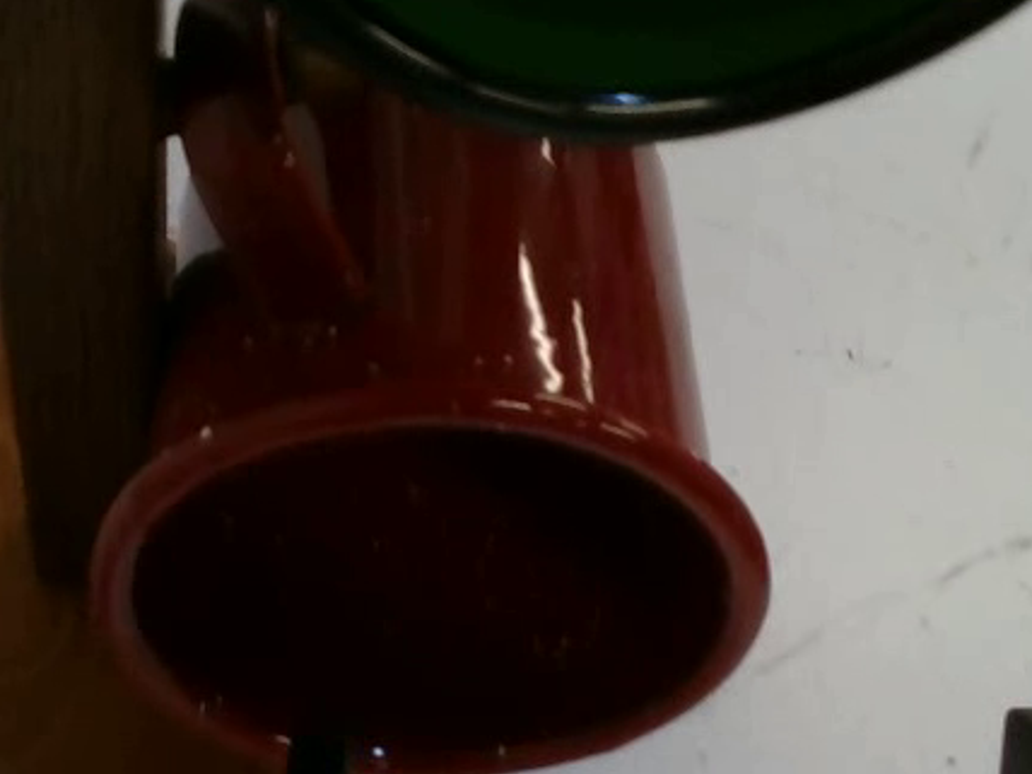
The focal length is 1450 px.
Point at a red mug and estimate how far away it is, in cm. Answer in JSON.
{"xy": [427, 529], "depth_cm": 27.3}
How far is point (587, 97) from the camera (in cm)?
13.1
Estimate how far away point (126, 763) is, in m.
0.280
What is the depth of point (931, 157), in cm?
40.4
